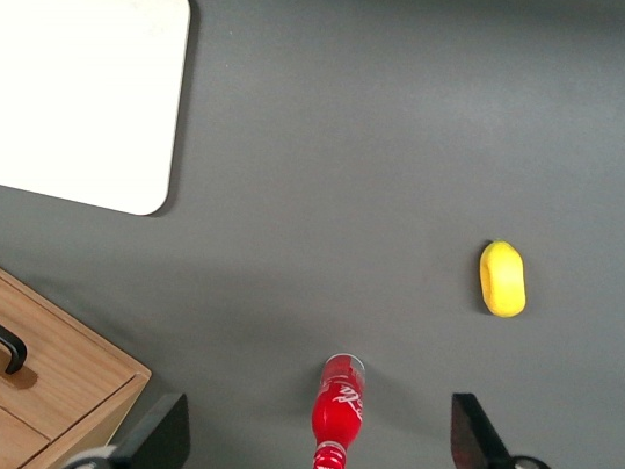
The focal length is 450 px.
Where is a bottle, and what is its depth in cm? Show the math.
Pixel: (339, 405)
Opposite edges: (312, 417), (362, 419)
Size in pixels = √((362 - 312)² + (419 - 417)²) = 50 px
Actual size ≈ 5.0 cm
Distance = focal length × actual size / size in pixels = 450 × 5.0 / 50 = 45.0 cm
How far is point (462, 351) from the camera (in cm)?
54.7
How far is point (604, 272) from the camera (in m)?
0.520
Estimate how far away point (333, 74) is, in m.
0.498
